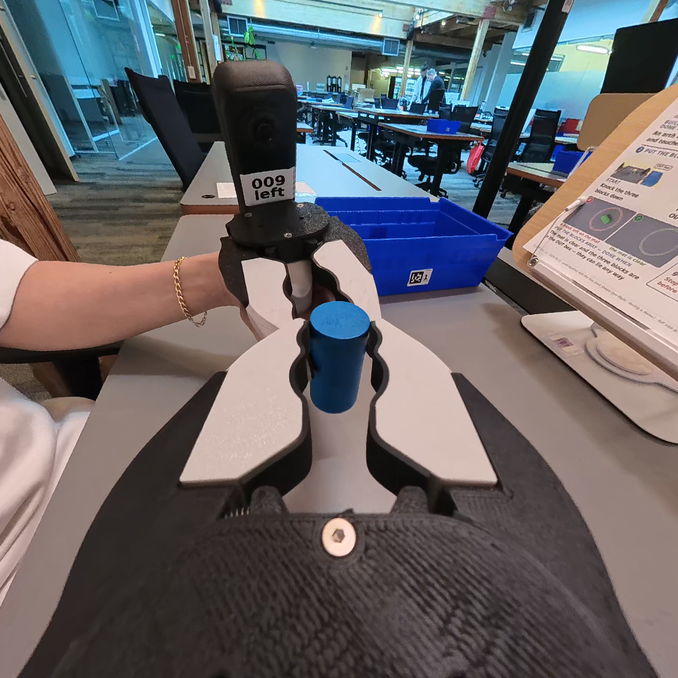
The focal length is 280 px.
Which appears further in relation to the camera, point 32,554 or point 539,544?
point 32,554

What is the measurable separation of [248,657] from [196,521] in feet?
0.081

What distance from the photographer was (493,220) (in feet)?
11.094

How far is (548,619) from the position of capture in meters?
0.041

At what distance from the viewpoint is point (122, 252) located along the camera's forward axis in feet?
6.865

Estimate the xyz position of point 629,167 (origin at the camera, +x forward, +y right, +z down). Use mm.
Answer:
(323, 330, -195)

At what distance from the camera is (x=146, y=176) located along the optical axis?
3.714m

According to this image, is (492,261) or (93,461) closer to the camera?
(93,461)

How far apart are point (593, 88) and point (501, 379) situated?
22.294 ft

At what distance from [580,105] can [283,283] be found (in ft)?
22.715

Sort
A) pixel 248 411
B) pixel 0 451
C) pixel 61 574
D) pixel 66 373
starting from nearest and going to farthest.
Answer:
pixel 248 411 → pixel 61 574 → pixel 0 451 → pixel 66 373

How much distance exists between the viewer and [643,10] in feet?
14.365

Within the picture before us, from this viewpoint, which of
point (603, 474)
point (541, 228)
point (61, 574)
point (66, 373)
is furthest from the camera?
point (66, 373)

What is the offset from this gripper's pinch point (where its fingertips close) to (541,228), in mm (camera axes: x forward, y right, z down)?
(244, 276, -144)

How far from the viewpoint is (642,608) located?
0.194m

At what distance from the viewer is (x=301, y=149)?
1.534 m

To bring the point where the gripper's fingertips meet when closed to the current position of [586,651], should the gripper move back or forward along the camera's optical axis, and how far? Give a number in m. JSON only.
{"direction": "back", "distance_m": 0.106}

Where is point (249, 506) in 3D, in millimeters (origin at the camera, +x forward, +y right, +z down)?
(66, -21, 39)

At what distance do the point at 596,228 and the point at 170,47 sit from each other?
24.766 feet

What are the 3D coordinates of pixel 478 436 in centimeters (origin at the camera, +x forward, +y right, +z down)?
(7.2, 3.6, 2.5)

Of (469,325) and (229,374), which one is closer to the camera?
(229,374)

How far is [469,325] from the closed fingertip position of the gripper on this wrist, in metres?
0.353

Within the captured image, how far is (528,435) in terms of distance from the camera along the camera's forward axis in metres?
0.293

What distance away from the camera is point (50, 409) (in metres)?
0.343

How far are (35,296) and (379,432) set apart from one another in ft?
1.258

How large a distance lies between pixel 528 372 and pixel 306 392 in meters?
0.283

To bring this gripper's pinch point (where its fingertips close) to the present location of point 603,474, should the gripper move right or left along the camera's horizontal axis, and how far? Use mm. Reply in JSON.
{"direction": "right", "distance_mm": 246}
